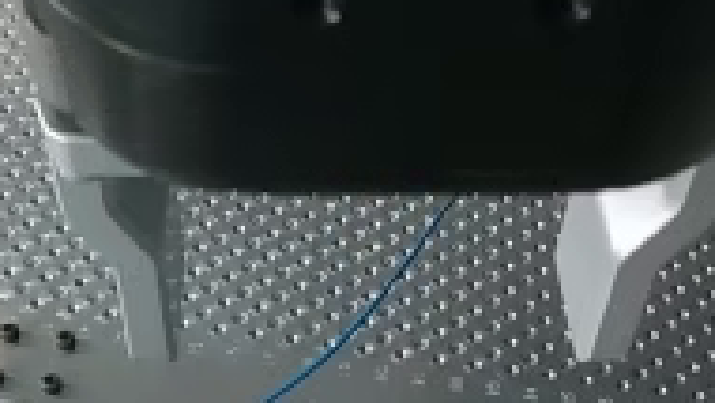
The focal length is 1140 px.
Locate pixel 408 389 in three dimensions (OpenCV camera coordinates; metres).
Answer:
(0.027, 0.099, 0.598)

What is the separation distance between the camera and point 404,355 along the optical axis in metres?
0.616

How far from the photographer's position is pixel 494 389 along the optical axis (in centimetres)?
60.7

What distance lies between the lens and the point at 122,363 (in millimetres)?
584

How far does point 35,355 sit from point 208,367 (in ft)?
0.294

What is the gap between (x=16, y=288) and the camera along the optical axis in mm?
613

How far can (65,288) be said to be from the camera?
0.618 m

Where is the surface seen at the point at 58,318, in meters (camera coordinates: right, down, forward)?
(-0.160, 0.062, 0.601)

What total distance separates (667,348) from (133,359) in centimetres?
29.6

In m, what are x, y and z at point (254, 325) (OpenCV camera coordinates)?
(-0.056, 0.067, 0.616)

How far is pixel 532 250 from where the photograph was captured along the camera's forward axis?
2.272 ft

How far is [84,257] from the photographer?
0.639 m

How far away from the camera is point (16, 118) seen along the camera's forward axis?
2.366ft

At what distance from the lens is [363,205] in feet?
2.309
